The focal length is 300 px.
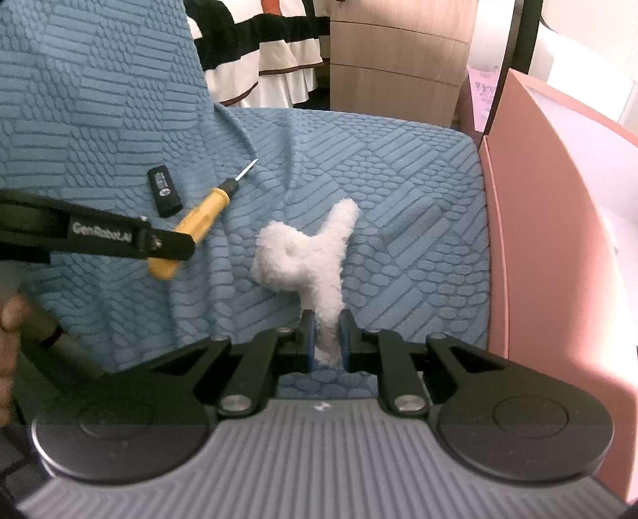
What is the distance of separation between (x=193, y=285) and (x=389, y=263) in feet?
0.504

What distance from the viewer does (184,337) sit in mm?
187

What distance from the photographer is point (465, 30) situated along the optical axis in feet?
1.884

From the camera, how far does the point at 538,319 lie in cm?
12.4

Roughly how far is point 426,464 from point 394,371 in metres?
0.032

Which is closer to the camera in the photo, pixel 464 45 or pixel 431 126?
pixel 431 126

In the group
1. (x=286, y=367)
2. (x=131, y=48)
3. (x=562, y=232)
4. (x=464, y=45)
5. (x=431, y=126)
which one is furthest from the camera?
(x=464, y=45)

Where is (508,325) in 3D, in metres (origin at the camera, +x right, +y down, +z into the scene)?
(0.117, 0.049, 0.157)

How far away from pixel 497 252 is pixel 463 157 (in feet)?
0.463

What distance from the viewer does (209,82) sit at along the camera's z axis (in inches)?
16.09

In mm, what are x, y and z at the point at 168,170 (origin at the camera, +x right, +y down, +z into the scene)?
(-183, -93, 308)

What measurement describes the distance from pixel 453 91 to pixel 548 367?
0.891 meters

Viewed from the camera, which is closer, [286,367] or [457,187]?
[286,367]

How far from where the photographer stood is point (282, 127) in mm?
339

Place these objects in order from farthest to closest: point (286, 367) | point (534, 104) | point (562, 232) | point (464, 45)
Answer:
point (464, 45) > point (534, 104) > point (562, 232) > point (286, 367)

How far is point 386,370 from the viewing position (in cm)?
7.2

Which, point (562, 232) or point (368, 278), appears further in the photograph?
point (368, 278)

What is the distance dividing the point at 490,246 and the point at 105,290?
0.338 meters

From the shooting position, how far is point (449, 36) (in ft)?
2.002

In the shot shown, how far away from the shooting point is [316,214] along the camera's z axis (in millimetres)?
254

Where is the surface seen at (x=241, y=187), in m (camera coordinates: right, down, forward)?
(-0.080, -0.059, 0.277)

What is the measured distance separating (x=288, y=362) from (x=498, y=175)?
9.78 inches

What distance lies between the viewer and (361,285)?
8.32 inches
